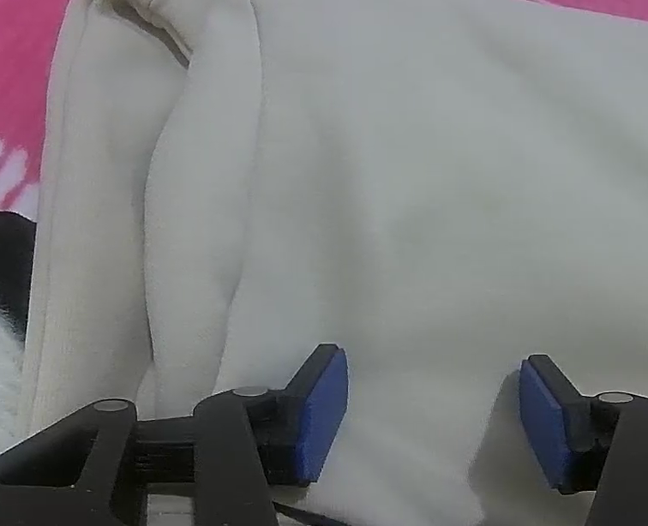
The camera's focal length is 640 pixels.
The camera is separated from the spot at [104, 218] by 14.6 cm.
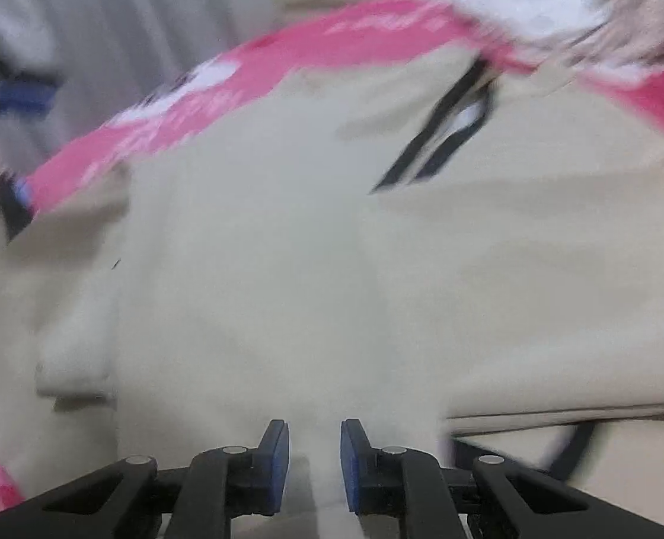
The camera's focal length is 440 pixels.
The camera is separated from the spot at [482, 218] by 24.9 cm.
